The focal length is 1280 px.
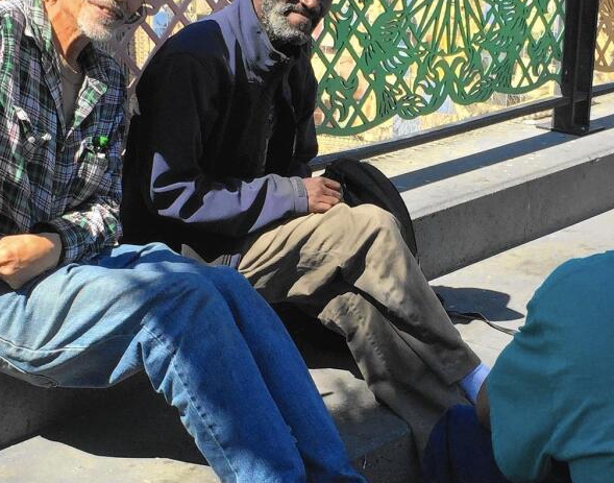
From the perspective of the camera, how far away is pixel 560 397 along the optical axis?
1923 millimetres

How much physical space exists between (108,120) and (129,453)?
2.88 feet

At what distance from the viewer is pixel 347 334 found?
3634mm

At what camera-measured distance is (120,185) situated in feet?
11.1

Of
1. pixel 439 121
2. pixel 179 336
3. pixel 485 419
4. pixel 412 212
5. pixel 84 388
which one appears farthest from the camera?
pixel 439 121

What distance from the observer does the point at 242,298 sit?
3.13 m

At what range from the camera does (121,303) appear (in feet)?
9.66

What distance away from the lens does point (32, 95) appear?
3.12m

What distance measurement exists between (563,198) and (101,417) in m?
2.57

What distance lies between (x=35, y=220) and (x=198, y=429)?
2.23 feet

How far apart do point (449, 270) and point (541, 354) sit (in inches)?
117

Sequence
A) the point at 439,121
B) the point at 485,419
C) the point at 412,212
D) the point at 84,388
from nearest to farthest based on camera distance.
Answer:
the point at 485,419 < the point at 84,388 < the point at 412,212 < the point at 439,121

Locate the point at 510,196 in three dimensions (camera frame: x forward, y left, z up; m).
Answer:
(5.08, -0.81, 0.18)

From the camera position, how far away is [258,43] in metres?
3.66

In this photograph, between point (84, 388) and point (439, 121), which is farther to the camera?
point (439, 121)

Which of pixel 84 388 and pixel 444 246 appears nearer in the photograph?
pixel 84 388

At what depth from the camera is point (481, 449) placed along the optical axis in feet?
7.86

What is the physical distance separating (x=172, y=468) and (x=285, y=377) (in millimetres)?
459

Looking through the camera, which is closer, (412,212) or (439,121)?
(412,212)

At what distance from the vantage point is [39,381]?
317 cm

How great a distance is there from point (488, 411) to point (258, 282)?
1318 mm

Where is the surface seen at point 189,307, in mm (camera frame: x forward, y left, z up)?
(2954, 270, -150)

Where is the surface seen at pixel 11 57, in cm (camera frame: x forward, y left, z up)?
(307, 70, 44)
